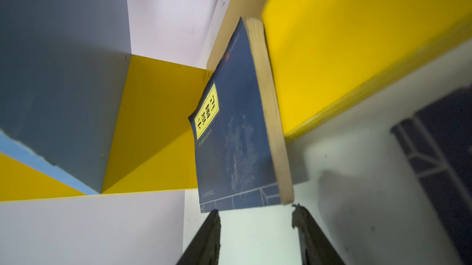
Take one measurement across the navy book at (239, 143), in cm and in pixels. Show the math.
Physical span ≈ 12.6 cm
Edges: (227, 47), (247, 207)
Span in the image = √((247 − 227)² + (207 − 47)²) = 161 px
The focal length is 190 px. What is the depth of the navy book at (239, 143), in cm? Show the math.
Depth = focal length × physical span / span in the image = 190 × 12.6 / 161 = 14.9 cm
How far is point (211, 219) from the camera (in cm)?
8.4
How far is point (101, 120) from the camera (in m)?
0.197
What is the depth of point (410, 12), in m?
0.060
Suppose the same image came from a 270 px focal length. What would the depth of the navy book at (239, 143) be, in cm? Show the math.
Depth = focal length × physical span / span in the image = 270 × 12.6 / 161 = 21.1 cm
